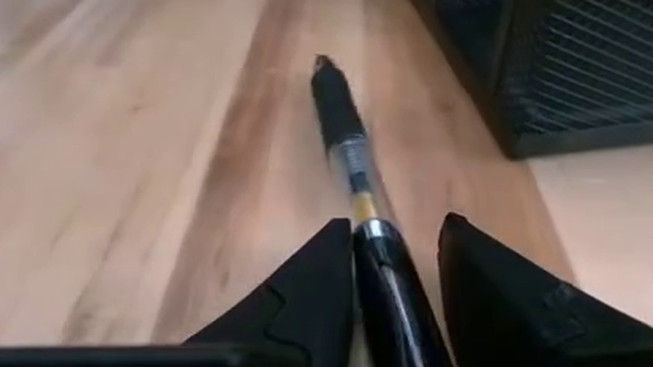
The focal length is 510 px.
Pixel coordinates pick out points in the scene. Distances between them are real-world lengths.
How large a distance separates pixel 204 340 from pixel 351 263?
3.5 centimetres

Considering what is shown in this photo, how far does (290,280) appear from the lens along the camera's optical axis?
7.6 centimetres

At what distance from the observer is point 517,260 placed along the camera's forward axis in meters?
0.081

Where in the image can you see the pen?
(358, 182)

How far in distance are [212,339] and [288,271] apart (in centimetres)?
2.0

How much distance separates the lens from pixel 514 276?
0.249 feet

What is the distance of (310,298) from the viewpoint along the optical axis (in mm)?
71

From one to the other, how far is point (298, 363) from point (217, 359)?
0.018m

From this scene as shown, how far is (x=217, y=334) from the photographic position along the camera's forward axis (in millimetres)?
62

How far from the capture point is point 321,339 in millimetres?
66

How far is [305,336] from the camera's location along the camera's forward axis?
0.062m

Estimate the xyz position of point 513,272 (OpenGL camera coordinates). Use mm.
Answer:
(28, -13, -77)

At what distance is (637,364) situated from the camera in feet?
0.142

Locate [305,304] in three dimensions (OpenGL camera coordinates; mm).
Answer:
(-3, -16, -69)
